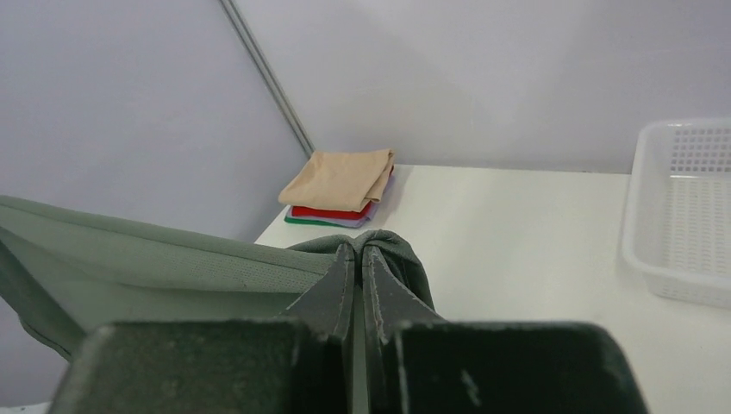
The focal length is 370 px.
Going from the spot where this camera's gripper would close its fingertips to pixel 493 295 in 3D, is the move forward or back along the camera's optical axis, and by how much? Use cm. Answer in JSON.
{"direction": "forward", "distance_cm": 51.5}

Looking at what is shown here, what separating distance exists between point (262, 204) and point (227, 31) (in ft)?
1.578

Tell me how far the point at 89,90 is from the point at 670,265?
1.101 m

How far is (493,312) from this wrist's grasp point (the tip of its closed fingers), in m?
0.564

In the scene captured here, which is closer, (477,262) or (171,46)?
(477,262)

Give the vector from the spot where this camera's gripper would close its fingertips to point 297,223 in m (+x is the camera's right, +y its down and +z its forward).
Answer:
(-0.188, 0.026, 0.881)

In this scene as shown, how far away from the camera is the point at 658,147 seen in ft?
2.215

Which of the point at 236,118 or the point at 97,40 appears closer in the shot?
the point at 97,40

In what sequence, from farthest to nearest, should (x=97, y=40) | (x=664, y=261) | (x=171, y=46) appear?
(x=171, y=46) > (x=97, y=40) > (x=664, y=261)

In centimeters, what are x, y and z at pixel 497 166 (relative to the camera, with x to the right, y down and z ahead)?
(32.2, -10.1, 90.5)

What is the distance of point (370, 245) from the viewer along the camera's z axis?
0.137 m

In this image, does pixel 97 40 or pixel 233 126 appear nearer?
pixel 97 40

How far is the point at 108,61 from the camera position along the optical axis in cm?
74.6

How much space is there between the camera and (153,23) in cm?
80.3

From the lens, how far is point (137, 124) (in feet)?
2.652

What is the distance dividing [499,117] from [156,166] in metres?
0.789

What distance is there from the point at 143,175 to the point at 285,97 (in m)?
0.457

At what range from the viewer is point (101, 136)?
0.757 metres

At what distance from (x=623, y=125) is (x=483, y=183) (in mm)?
299

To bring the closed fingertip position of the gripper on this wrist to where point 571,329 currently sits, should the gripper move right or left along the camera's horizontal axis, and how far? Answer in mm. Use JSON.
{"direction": "right", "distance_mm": 20}

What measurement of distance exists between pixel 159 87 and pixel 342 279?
3.007 ft

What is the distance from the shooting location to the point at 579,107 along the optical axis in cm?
71.1

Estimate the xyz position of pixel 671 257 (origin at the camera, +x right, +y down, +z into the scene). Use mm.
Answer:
(498, 81, 599)

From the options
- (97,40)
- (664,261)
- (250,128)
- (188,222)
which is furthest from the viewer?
(250,128)

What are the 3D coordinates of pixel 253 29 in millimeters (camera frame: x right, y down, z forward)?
(-299, -470, 969)

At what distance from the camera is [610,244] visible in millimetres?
655

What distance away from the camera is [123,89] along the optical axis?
0.776 m
